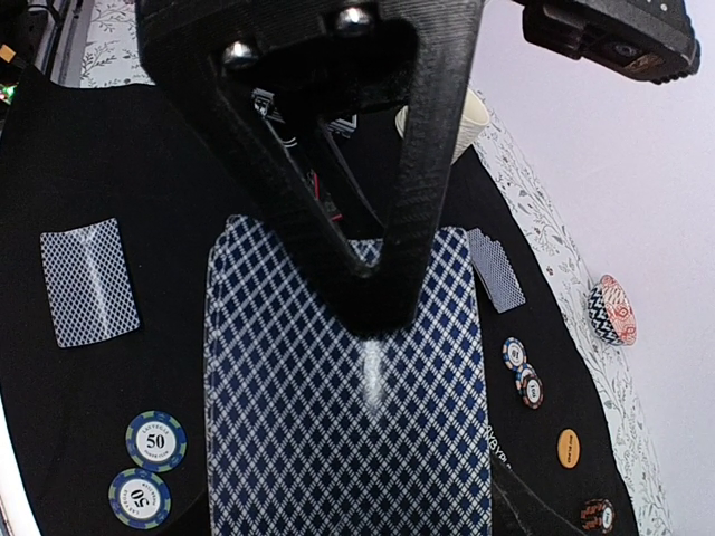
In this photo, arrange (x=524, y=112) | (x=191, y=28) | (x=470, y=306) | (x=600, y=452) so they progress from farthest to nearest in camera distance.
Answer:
1. (x=524, y=112)
2. (x=600, y=452)
3. (x=470, y=306)
4. (x=191, y=28)

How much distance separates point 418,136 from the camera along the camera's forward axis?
0.226 ft

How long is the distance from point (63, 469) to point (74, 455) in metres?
0.013

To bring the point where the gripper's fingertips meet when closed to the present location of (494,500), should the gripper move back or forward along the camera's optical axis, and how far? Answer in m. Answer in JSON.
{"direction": "back", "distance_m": 0.029}

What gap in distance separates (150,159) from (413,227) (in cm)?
29.2

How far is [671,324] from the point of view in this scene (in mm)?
477

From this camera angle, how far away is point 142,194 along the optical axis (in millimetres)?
265

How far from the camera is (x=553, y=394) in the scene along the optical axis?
40.1 cm

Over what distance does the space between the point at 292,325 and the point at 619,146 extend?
0.661 m

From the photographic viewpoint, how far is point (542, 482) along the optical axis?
0.334m

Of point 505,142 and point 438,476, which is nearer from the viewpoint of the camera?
point 438,476

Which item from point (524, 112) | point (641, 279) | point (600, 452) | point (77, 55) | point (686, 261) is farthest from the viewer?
point (524, 112)

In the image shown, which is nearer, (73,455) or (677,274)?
(73,455)

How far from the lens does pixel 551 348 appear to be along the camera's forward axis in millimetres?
433

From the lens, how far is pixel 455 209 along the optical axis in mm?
455

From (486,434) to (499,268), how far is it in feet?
1.303

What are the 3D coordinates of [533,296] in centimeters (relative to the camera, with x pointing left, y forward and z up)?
(-22.6, 45.9, -3.9)

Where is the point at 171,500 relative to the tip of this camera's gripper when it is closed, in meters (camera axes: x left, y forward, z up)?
(0.118, 0.092, -0.094)

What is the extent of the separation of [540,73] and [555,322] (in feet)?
1.524

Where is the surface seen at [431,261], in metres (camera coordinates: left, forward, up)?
(-0.016, 0.086, 0.001)

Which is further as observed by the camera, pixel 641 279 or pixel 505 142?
pixel 505 142

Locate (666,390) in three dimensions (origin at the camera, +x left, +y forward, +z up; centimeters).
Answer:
(-53.2, 48.5, -21.5)

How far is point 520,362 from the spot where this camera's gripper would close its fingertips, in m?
0.351

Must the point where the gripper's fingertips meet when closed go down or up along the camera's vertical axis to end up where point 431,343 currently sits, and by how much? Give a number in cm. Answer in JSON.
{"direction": "up", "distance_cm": 3.6}

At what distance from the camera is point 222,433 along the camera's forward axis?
0.197ft

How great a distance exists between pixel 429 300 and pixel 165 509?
0.219m

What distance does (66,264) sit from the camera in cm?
20.9
